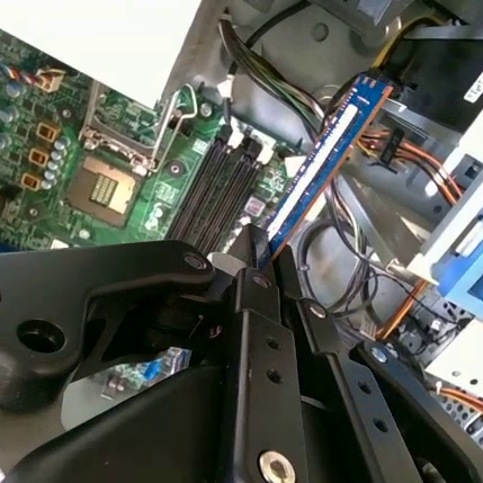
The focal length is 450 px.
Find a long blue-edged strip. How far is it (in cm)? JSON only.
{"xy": [369, 92], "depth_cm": 13.5}
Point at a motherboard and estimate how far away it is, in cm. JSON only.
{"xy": [59, 162], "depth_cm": 29.4}
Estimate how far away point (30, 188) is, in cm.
29.5
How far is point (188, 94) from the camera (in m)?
0.264
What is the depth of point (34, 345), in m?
0.069
